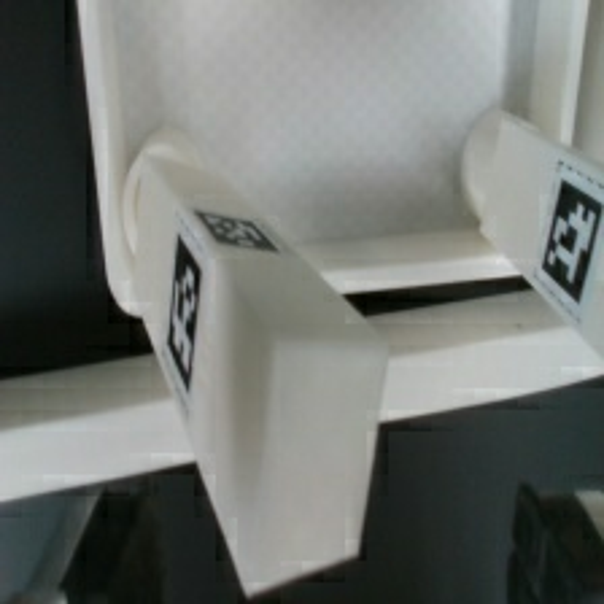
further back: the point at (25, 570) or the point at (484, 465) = the point at (484, 465)
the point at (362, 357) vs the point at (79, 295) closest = the point at (362, 357)
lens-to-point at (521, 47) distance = 219 mm
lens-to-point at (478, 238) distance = 226 mm
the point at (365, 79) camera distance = 210 mm
